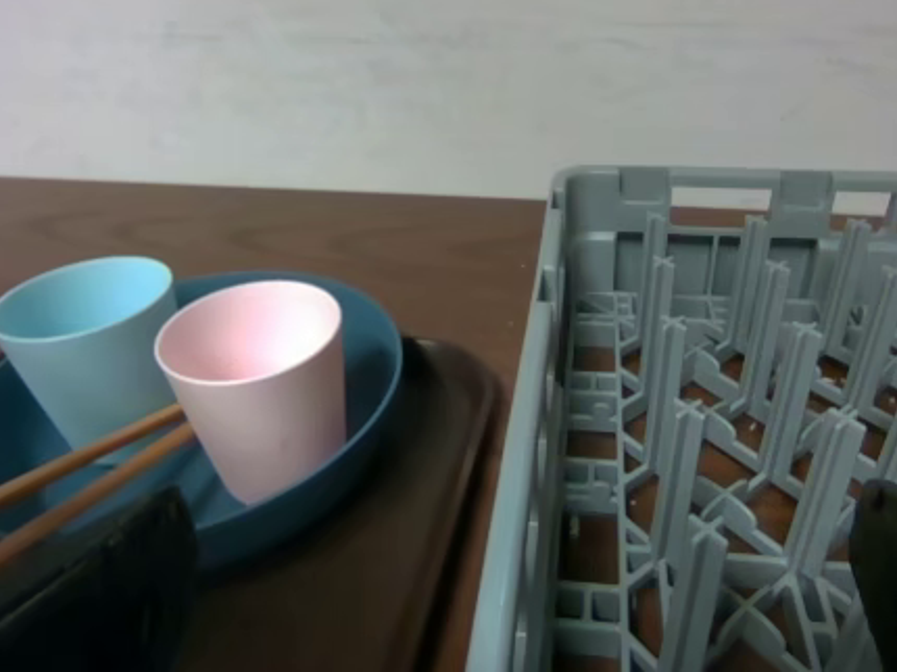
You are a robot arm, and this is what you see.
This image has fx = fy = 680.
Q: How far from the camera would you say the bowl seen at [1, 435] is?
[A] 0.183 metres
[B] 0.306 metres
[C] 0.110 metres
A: B
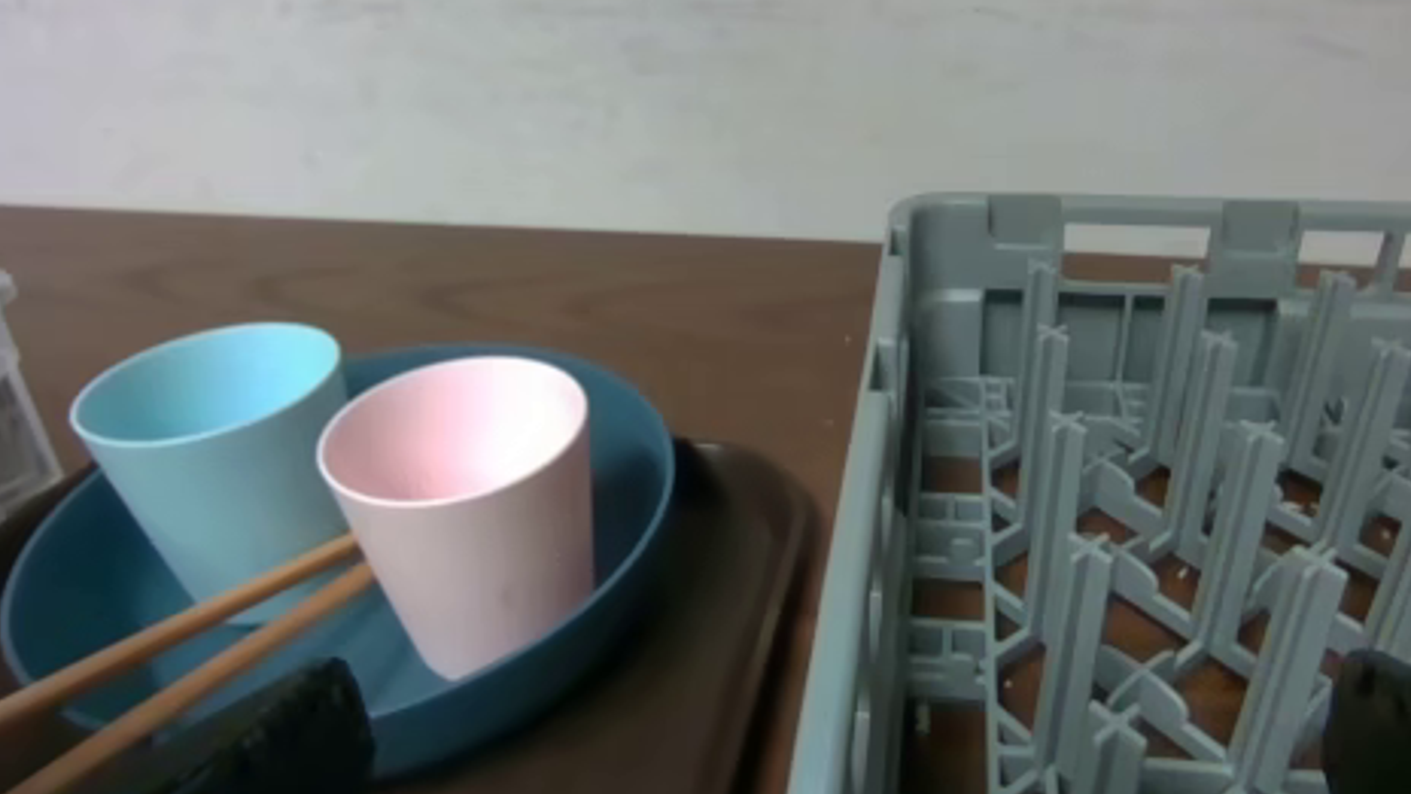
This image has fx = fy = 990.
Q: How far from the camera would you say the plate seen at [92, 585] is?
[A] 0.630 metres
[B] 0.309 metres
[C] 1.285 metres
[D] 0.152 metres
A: B
